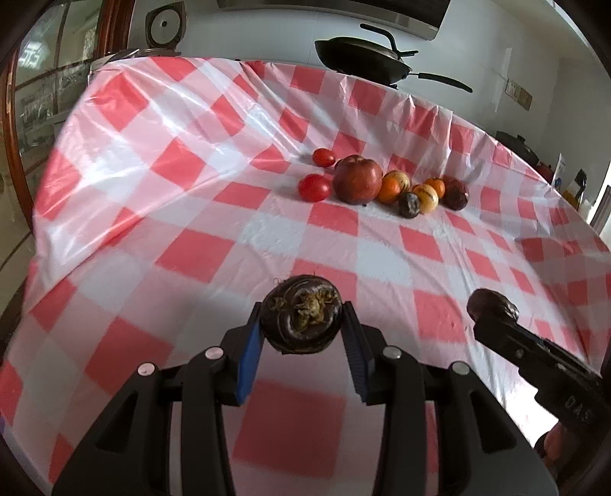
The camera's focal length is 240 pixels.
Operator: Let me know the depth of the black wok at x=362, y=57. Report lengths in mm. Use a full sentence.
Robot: The black wok at x=362, y=57 has a depth from the camera of 459 mm.
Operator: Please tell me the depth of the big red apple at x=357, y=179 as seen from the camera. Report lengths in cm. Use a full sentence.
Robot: The camera is separated from the big red apple at x=357, y=179 by 26.9 cm.
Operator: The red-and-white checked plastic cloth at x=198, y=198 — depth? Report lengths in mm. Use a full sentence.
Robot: The red-and-white checked plastic cloth at x=198, y=198 is at a depth of 250 mm.
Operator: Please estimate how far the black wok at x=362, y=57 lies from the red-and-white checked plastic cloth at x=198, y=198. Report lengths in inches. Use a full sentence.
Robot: The distance of the black wok at x=362, y=57 from the red-and-white checked plastic cloth at x=198, y=198 is about 22.8 in.
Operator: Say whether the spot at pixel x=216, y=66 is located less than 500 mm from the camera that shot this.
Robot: yes
